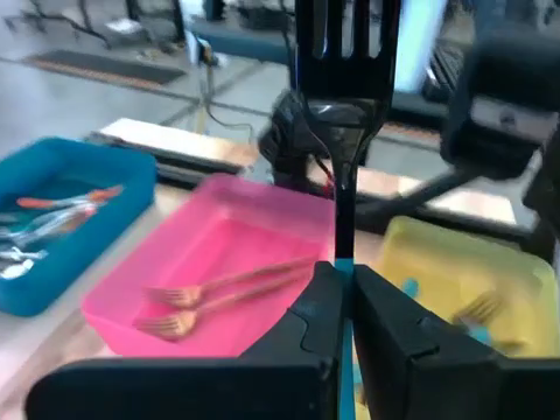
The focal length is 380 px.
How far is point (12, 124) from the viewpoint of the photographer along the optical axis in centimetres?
266.0

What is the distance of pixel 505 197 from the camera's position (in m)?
0.606

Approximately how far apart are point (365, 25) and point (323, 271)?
6.4cm

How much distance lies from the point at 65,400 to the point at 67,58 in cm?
445.1

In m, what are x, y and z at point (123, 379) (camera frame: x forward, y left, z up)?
(0.036, 0.014, -0.016)

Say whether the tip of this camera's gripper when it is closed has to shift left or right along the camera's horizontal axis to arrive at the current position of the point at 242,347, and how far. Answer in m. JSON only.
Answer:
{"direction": "left", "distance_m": 0.057}

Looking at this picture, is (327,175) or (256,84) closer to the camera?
(327,175)

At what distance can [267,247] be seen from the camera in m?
0.502

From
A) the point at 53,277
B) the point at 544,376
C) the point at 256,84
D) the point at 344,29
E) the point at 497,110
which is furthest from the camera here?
the point at 256,84

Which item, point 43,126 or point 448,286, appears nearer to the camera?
point 448,286

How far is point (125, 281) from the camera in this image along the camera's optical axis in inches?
15.34

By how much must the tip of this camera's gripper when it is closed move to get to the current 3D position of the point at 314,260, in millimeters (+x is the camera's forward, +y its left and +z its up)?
(375, -25, -45)

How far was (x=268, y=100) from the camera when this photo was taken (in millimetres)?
3202

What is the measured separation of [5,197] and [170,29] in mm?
4342

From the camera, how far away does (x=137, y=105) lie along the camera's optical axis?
9.895 ft

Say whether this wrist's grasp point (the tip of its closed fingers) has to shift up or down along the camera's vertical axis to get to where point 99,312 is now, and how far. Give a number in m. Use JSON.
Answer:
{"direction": "down", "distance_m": 0.074}

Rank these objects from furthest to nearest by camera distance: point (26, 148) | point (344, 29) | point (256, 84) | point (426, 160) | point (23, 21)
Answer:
point (23, 21)
point (256, 84)
point (426, 160)
point (26, 148)
point (344, 29)

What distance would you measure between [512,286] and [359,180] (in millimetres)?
283

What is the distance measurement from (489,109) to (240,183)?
398 millimetres

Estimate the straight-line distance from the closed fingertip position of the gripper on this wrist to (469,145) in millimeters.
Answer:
97

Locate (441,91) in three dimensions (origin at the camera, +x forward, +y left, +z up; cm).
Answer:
(78.0, -34.6, 25.3)

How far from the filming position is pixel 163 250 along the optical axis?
1.454 feet

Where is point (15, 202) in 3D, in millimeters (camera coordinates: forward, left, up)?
(556, 366, 10)

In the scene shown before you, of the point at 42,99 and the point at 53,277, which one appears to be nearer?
the point at 53,277

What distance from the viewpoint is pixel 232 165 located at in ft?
2.087

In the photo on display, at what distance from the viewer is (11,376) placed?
0.358 metres

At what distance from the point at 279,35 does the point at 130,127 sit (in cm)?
39.1
